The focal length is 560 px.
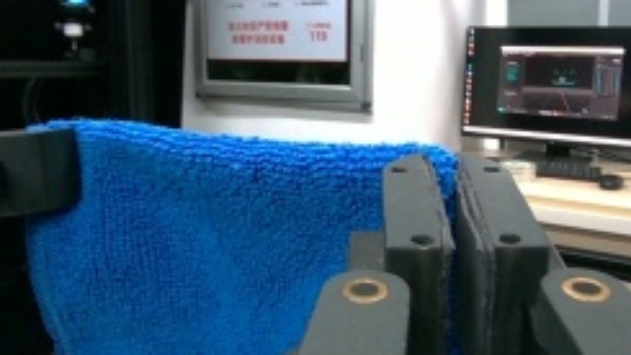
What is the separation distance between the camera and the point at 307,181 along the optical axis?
126 millimetres

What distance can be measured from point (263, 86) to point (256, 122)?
12.0cm

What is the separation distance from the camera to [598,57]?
5.092 feet

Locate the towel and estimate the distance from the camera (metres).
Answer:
(220,268), 0.157 metres

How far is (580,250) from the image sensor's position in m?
1.002

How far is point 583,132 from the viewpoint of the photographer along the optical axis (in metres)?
1.615

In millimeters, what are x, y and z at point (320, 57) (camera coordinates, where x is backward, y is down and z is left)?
(-1581, -338, -18)

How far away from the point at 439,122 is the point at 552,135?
36.4 cm

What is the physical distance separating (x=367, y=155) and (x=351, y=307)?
0.187ft

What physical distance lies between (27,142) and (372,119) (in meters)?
1.381

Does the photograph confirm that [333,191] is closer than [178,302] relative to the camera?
Yes

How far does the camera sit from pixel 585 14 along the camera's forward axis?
174.8cm

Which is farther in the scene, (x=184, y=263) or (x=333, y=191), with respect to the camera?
(x=184, y=263)

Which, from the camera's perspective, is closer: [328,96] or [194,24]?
[328,96]

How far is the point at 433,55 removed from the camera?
5.255 ft

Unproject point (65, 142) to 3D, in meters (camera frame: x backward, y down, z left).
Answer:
(-0.178, -0.011, 0.074)

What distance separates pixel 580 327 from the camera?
59 millimetres

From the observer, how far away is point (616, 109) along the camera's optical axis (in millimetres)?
1546
